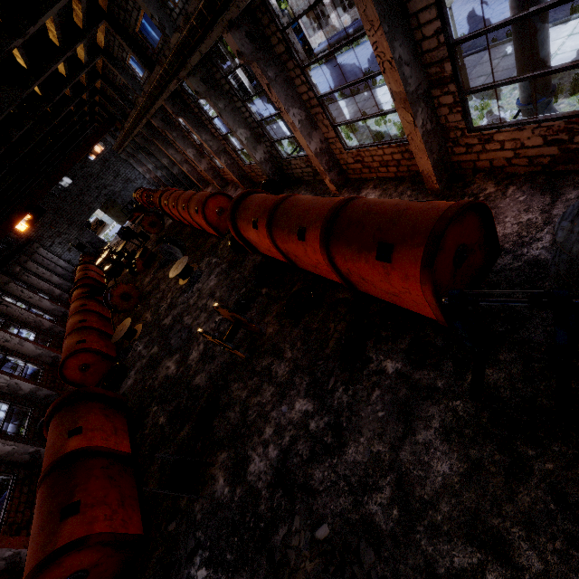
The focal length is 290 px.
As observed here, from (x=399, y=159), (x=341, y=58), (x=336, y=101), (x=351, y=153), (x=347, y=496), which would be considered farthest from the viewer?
(x=341, y=58)

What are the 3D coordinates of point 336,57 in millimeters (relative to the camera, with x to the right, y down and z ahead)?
(4408, -21955, 27391)

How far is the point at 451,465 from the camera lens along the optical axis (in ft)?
16.1

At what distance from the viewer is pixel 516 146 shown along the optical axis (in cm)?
687

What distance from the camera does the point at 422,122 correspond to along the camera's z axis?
7.24m

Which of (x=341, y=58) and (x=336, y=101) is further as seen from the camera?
(x=341, y=58)

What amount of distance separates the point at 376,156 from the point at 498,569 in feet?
34.4

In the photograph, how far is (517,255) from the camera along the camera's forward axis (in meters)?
6.26

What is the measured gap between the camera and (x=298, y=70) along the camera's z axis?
362 inches

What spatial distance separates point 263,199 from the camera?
428 inches

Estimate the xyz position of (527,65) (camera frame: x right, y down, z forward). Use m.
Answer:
(5.21, -4.90, 6.33)

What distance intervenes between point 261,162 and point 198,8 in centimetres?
653

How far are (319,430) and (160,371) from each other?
8646 millimetres

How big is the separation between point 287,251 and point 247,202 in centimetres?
333

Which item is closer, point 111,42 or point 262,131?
point 262,131

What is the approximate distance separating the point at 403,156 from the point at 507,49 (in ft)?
25.3

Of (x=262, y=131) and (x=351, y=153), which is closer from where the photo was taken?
(x=351, y=153)

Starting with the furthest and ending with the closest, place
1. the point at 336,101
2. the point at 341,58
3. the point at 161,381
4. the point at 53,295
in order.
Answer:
1. the point at 53,295
2. the point at 341,58
3. the point at 336,101
4. the point at 161,381

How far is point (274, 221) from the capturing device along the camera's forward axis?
9625 mm

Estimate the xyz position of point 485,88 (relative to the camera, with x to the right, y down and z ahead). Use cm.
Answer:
(428, -439, 632)

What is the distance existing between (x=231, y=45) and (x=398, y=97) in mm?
5469

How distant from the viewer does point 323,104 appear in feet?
32.2

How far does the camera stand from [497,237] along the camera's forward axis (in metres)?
6.18
